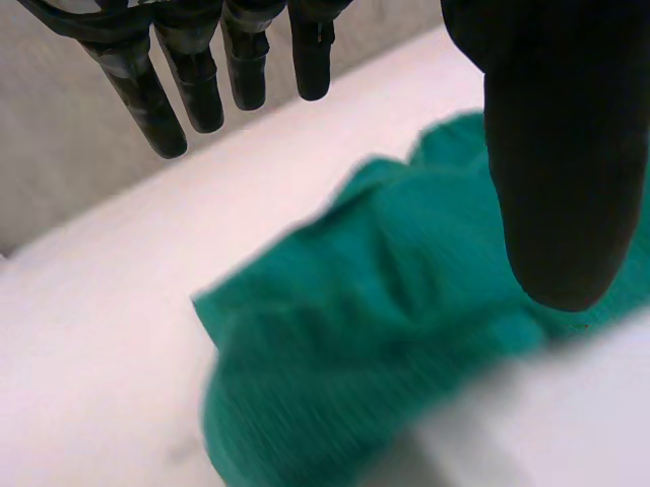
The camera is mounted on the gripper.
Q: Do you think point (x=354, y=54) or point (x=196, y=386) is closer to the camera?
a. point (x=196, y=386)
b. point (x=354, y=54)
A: a
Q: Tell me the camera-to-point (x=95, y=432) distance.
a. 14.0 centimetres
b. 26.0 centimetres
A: b
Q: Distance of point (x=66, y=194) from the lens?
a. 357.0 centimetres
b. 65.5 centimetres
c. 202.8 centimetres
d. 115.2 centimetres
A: b
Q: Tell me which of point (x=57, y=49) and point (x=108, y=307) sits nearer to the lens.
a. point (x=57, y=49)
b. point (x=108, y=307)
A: b
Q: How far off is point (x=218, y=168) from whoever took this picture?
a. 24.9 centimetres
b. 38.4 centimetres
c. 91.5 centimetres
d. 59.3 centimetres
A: d
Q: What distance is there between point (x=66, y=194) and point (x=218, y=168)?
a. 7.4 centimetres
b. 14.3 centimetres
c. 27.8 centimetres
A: c
